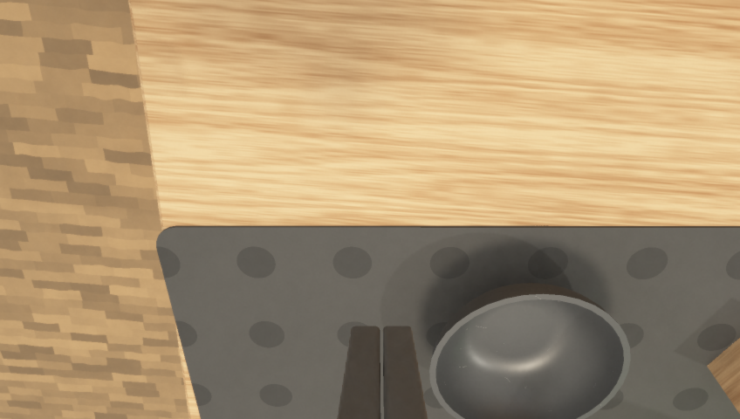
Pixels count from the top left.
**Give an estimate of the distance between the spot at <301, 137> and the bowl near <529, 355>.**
about 7 inches

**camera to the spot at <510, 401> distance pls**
about 11 inches

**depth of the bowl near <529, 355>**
about 11 inches

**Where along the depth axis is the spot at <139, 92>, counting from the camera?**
about 35 inches

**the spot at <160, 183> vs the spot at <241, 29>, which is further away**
the spot at <160, 183>

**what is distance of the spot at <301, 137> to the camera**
about 9 inches

